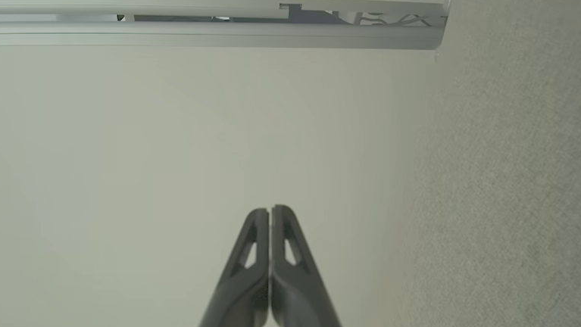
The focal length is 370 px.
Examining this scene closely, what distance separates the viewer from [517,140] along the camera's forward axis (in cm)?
24.1

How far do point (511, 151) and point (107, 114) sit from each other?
49.7cm

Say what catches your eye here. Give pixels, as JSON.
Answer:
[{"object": "metal rail", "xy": [116, 30]}]

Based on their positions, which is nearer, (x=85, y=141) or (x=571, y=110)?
(x=571, y=110)

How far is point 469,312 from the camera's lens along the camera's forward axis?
0.894 feet

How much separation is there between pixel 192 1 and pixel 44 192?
15.51 inches

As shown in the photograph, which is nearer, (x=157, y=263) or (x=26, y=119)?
(x=26, y=119)

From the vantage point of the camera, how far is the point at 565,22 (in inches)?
8.11

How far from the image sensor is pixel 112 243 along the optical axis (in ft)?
2.115

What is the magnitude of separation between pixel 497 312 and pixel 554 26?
180 mm

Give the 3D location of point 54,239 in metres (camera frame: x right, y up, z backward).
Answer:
(-0.417, -0.135, -0.632)

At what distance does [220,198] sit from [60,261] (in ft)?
1.096

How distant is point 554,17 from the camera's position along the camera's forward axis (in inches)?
8.43

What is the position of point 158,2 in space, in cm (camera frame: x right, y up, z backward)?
(-16.4, 20.0, -44.9)

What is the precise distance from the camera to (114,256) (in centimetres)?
66.4

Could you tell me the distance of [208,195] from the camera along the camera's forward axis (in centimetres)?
61.5

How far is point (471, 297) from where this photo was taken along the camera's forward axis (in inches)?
10.59

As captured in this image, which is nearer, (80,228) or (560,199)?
(560,199)
